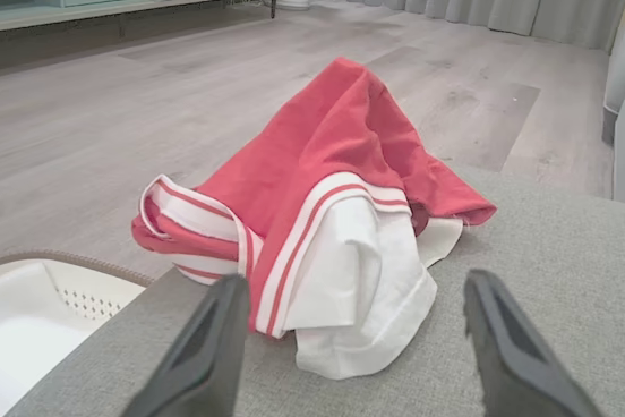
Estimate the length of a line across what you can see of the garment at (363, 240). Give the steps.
True size: about 14.2 cm
Edges: (243, 148), (434, 295)
Apparent size = sqrt((434 - 243)^2 + (295 - 148)^2) = 241 px
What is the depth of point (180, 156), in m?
1.362
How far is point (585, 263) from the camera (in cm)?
37.6
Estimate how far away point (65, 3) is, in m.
1.818
